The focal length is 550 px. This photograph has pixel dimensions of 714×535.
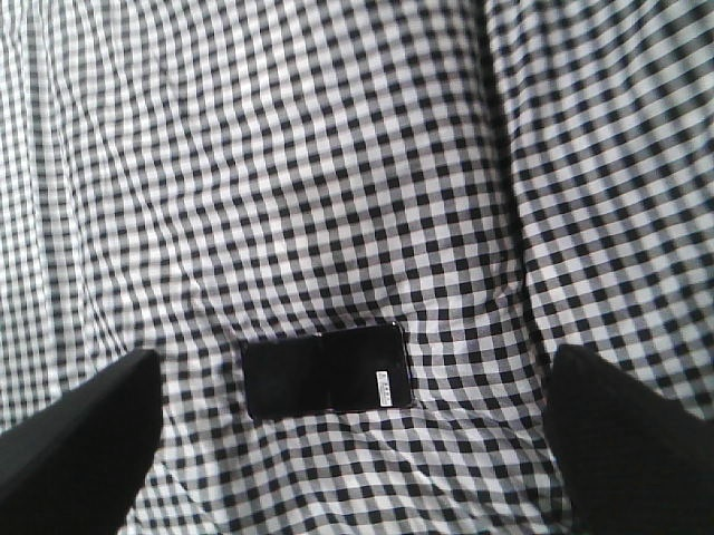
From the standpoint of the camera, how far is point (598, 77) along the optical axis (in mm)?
476

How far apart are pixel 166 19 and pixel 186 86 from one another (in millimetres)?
87

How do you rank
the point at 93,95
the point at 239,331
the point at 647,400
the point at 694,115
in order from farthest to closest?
1. the point at 93,95
2. the point at 239,331
3. the point at 694,115
4. the point at 647,400

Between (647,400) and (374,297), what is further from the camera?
(374,297)

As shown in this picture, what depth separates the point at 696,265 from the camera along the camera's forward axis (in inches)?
16.96

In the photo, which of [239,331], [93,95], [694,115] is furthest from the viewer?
[93,95]

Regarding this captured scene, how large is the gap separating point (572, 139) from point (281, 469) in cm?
39.3

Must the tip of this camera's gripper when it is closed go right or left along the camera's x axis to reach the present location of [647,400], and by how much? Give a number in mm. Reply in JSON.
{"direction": "right", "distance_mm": 49}

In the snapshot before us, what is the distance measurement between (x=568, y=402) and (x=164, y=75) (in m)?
0.569

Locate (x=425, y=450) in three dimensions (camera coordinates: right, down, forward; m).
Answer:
(0.054, 0.165, 0.460)

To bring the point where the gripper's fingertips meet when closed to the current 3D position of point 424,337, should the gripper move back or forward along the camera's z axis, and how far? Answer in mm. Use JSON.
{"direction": "forward", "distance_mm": 352}

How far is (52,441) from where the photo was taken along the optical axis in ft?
0.243

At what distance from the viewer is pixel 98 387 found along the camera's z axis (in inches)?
3.60

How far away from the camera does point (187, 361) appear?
0.532m

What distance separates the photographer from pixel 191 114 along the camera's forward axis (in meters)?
0.549

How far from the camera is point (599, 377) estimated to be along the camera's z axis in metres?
0.105

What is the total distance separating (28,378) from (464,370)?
57.1 centimetres

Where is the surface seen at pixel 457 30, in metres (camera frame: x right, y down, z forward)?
(0.085, -0.195, 0.483)

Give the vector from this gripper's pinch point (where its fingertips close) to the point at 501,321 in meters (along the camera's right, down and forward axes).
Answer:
(0.116, 0.027, 0.335)

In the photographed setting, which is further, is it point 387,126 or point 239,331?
point 239,331

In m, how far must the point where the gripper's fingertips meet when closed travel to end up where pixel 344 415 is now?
0.409

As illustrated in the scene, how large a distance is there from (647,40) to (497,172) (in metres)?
0.153

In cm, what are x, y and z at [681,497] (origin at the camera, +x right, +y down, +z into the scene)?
(4.3, 3.3, 7.4)

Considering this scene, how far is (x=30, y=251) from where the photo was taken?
714 millimetres

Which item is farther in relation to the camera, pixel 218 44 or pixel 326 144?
pixel 218 44

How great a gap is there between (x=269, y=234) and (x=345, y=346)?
0.124 m

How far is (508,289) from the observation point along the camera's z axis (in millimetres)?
468
